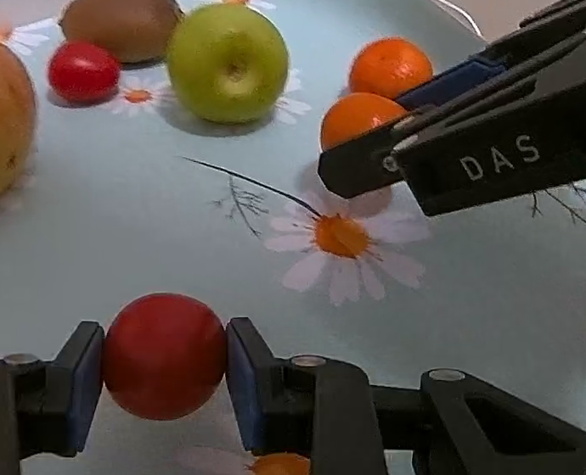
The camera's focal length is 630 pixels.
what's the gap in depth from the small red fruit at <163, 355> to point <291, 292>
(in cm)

7.4 cm

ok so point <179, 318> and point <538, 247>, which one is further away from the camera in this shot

point <538, 247>

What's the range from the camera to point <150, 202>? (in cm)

23.9 cm

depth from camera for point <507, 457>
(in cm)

7.5 cm

